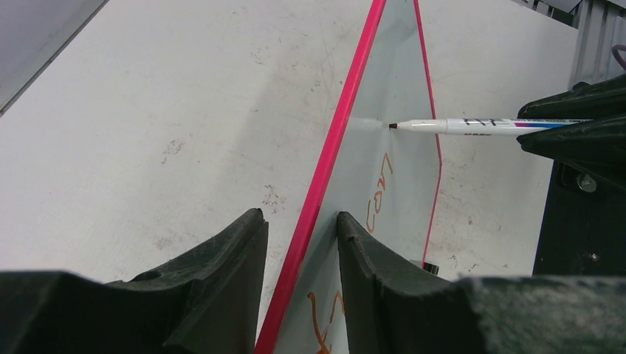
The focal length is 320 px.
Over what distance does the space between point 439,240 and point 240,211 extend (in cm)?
25.8

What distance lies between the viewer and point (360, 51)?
0.153 metres

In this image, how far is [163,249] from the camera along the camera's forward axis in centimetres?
37.2

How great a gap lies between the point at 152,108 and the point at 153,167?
0.278 feet

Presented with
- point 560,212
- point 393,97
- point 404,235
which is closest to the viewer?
point 393,97

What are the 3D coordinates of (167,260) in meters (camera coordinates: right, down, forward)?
(-0.167, 0.092, 0.368)

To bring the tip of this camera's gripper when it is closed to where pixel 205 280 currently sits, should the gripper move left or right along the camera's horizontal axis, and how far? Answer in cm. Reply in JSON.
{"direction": "left", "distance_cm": 1.8}

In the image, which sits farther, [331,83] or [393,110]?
[331,83]

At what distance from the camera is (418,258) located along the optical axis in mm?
315

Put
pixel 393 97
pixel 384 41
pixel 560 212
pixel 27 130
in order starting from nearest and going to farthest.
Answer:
1. pixel 384 41
2. pixel 393 97
3. pixel 27 130
4. pixel 560 212

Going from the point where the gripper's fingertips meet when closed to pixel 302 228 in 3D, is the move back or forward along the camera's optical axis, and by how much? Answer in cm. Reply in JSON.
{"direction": "back", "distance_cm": 2.8}

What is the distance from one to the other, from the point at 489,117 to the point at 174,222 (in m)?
0.468

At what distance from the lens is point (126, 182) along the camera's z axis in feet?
1.282

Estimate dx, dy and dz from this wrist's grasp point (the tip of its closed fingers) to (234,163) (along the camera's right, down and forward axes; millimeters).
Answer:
(-94, -40, 264)

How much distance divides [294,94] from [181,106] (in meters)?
0.154

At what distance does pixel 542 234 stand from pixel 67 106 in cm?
65.7

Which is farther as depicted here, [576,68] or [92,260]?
[576,68]

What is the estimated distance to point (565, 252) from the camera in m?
0.426

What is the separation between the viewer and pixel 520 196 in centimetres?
44.6

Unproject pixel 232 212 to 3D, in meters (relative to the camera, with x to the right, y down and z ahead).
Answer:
(-0.097, 0.039, 0.394)

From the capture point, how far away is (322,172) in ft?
0.426

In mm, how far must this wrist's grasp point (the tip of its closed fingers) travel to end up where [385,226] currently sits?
84

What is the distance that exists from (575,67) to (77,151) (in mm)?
767

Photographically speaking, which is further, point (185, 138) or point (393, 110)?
point (185, 138)

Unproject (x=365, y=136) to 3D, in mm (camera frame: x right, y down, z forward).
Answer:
(27, -23, 162)

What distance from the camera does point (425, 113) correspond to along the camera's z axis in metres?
0.271

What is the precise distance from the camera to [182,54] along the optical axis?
1.491 feet
